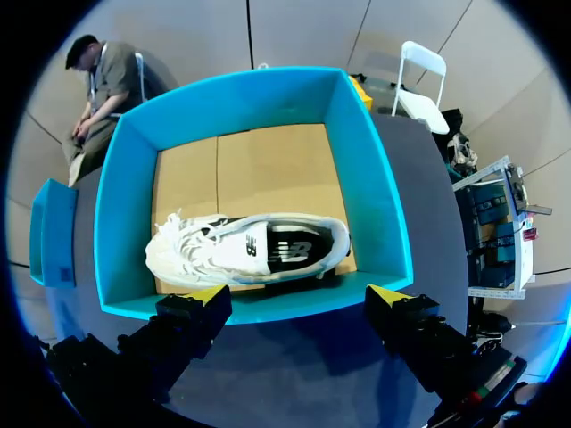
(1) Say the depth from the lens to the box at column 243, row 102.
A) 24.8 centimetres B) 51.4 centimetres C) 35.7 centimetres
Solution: A
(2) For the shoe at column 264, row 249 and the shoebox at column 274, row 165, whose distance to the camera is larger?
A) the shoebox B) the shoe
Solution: A
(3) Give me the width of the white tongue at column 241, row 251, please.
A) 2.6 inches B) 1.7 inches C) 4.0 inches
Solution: B
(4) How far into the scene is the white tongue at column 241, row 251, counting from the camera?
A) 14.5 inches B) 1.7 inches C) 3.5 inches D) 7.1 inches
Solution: D
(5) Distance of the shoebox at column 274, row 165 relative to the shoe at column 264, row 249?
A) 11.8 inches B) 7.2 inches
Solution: B
